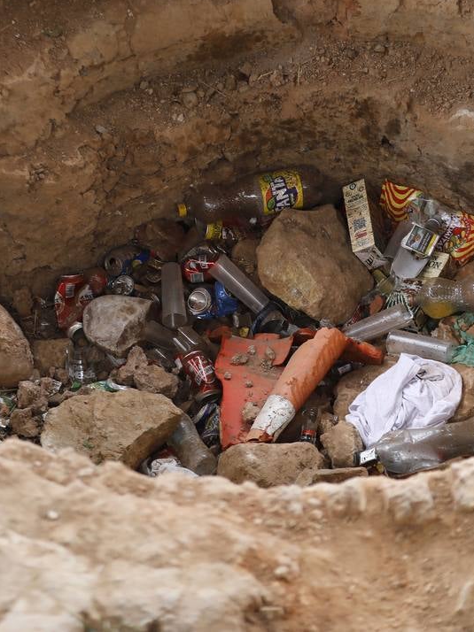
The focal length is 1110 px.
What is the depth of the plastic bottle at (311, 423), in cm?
469.9
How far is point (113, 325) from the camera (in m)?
4.965
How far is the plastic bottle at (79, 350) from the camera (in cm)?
495.7
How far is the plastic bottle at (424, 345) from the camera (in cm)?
493.8
